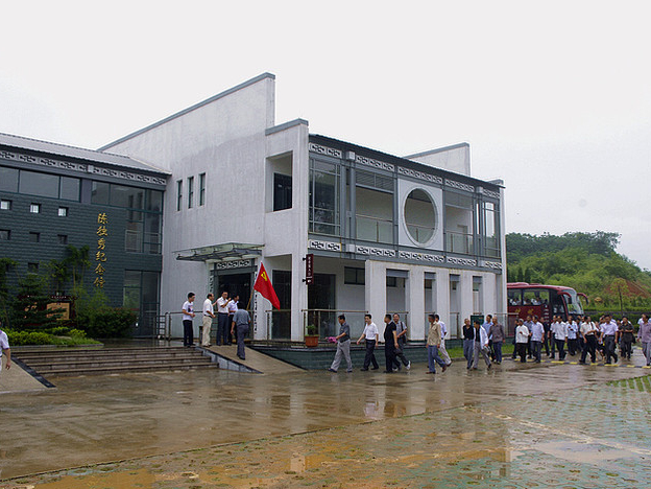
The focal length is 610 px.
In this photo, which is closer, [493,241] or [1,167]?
[1,167]

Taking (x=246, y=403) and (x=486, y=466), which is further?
(x=246, y=403)

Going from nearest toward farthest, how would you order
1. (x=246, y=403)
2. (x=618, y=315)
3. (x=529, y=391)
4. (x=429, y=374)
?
(x=246, y=403) → (x=529, y=391) → (x=429, y=374) → (x=618, y=315)

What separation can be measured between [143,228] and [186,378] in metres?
12.7

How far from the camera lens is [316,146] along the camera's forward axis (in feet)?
70.1

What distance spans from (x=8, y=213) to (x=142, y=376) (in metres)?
11.0

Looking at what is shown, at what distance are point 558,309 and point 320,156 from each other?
55.3 ft

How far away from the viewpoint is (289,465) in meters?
6.49

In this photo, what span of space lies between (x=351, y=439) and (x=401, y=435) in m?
0.75

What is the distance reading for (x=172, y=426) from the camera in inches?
347

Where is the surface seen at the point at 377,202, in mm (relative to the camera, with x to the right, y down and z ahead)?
(2313, -1890, 27131)

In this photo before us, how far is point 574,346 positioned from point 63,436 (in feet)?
73.8

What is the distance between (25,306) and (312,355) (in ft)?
34.2

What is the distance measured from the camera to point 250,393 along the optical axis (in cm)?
1270

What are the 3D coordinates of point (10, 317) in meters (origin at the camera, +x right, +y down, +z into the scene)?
(-11.18, 2.58, 21.84)

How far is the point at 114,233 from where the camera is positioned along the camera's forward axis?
83.4 ft

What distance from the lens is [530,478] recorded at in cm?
588

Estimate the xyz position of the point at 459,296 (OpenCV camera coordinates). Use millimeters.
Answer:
(5870, 2259, 26482)

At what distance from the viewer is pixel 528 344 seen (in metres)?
22.8

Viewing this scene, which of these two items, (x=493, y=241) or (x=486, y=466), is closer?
(x=486, y=466)

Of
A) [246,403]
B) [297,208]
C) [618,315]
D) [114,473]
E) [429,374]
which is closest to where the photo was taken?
[114,473]

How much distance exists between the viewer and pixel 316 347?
1898cm

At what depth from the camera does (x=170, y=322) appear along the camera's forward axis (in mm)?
23671
